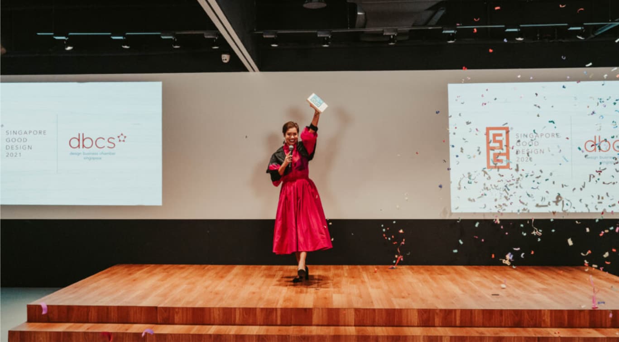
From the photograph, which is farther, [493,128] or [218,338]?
[493,128]

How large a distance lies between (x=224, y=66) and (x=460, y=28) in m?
2.32

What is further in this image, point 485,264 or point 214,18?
point 485,264

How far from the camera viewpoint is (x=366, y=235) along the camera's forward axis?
16.5ft

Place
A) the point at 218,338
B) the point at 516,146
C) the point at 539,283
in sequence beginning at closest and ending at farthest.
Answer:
the point at 218,338 < the point at 539,283 < the point at 516,146

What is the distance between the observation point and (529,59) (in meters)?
5.01

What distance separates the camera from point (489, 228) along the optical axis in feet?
16.4

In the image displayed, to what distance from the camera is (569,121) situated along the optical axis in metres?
4.90

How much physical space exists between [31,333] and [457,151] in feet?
12.8

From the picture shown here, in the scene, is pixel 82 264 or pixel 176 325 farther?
pixel 82 264

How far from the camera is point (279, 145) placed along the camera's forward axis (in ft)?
16.6

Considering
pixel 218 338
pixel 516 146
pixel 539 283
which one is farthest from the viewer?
pixel 516 146

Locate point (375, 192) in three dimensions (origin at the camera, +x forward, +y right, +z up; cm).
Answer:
(504, 66, -22)

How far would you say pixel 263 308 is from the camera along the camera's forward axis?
345cm

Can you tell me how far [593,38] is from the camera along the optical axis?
4965 millimetres

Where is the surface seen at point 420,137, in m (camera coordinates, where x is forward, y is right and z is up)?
(5.04, 1.12, 0.33)

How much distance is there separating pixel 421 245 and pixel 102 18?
398 cm

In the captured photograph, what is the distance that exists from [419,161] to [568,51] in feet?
6.03

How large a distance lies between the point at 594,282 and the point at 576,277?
24cm

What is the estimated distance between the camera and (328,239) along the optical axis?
4250 millimetres

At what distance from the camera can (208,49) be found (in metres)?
5.12

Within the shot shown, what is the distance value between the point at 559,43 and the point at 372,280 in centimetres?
302

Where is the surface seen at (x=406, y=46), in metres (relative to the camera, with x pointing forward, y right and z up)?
(5.07, 0.98, 1.25)
